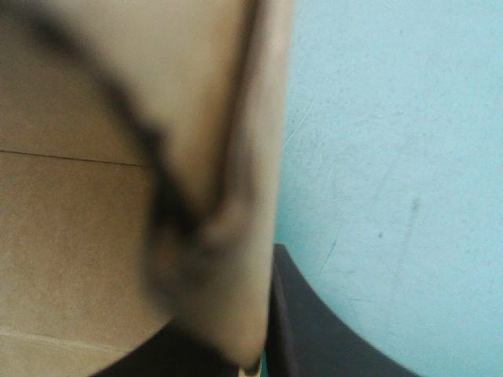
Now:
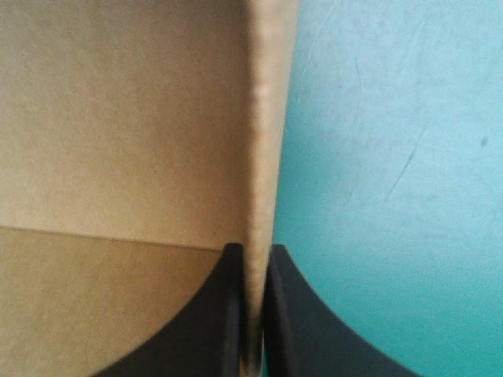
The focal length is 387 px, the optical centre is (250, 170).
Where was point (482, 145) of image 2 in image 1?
[380, 237]
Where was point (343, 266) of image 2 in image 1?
hidden
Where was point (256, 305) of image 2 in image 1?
moved
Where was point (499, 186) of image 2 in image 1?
[393, 265]
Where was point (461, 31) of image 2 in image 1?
[357, 168]
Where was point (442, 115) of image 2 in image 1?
[351, 217]
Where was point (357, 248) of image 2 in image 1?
hidden
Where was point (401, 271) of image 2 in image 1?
hidden
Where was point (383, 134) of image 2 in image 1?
[316, 229]
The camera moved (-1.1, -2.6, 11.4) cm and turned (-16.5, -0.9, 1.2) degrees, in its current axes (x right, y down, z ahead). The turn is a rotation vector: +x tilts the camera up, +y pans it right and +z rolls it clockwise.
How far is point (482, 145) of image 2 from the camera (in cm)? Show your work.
Same point in image 1: (380, 237)
Lens distortion: small
Without the rotation = (380, 237) rotated by (16.5, 0.9, -1.2) degrees = (386, 122)
Shift in x = 386 − 482 = -96 px
Pixels from centre = 386 − 250 = 136 px
Depth = (focal length × move right − pixels from centre × move ahead) ÷ shift = (387 × (-1.1) − 136 × 11.4) ÷ (-96) = (-425.7 − 1550.4) ÷ (-96) = -1976.1 ÷ (-96) = 20.6 cm
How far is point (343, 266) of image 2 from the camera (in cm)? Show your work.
Same point in image 1: hidden, so can't triangulate
Estimated depth ≈ 22.2 cm
